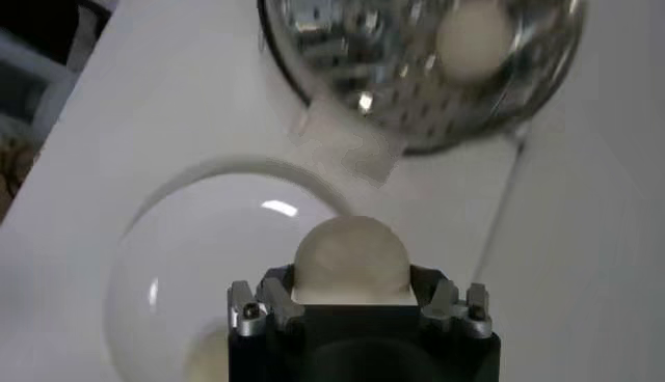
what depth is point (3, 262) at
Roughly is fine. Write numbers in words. thirty-eight centimetres
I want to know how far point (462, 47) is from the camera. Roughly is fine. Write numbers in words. thirty-two centimetres
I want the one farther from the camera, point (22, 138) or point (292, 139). point (22, 138)
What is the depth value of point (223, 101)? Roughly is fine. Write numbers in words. forty-four centimetres
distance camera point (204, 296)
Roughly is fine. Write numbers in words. forty-two centimetres
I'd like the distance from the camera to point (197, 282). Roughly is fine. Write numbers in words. forty-two centimetres
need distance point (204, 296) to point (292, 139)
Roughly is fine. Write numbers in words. twenty-three centimetres
